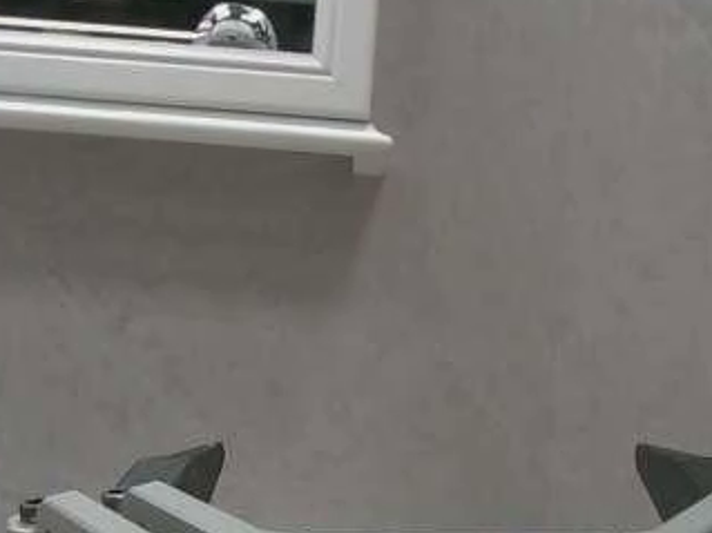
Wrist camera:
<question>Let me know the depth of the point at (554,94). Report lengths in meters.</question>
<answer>0.781 meters</answer>
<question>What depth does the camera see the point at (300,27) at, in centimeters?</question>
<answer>70.4 centimeters</answer>
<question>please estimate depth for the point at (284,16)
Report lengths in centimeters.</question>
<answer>70.7 centimeters</answer>
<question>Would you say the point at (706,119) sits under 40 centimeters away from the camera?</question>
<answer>no</answer>
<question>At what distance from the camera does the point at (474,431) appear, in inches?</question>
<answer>30.1 inches</answer>
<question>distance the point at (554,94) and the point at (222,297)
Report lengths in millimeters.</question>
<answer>350 millimeters</answer>
